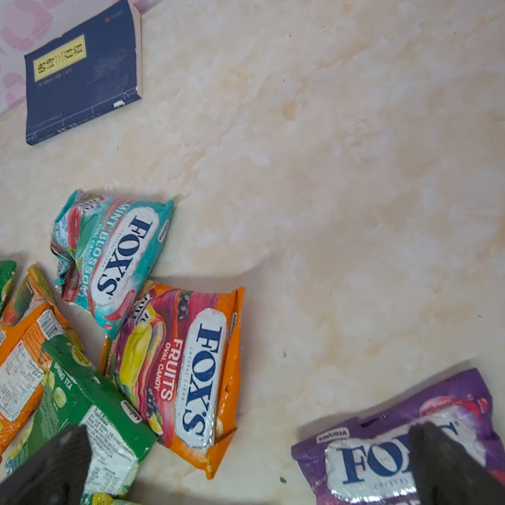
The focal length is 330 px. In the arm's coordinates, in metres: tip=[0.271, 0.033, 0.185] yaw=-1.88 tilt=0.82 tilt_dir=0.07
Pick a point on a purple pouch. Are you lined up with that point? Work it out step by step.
Purple pouch: at (355, 458)
Spot straight below the gripper: (329, 386)
Offset right in the image ≈ 0.018 m
Offset up in the image ≈ -0.038 m
Image right, in the arm's axes = (cos(yaw), sin(yaw)) = (cos(-1.88), sin(-1.88)) = (-0.304, -0.953)
Image up, in the arm's axes = (-sin(yaw), cos(yaw)) = (0.953, -0.304)
Move = offset right × image right + offset up × image up = 0.018 × (-0.304, -0.953) + (-0.038) × (0.953, -0.304) = (-0.042, -0.006) m
Target = tip + move = (0.271, 0.033) + (-0.042, -0.006) = (0.229, 0.027) m
Distance to move = √((-0.042)² + (-0.006)²) = 0.042 m
Lined up (within 0.02 m)? 0.042 ≥ 0.02, so no
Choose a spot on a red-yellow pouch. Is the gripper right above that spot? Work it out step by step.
Red-yellow pouch: at (171, 358)
Spot straight below the gripper: (329, 386)
Offset right in the image ≈ -0.116 m
Offset up in the image ≈ 0.021 m
Image right, in the arm's axes = (cos(yaw), sin(yaw)) = (cos(-1.88), sin(-1.88)) = (-0.304, -0.953)
Image up, in the arm's axes = (-sin(yaw), cos(yaw)) = (0.953, -0.304)
Move = offset right × image right + offset up × image up = -0.116 × (-0.304, -0.953) + 0.021 × (0.953, -0.304) = (0.055, 0.104) m
Target = tip + move = (0.271, 0.033) + (0.055, 0.104) = (0.326, 0.137) m
Distance to move = √(0.055² + 0.104²) = 0.118 m
Lined up (within 0.02 m)? 0.118 ≥ 0.02, so no
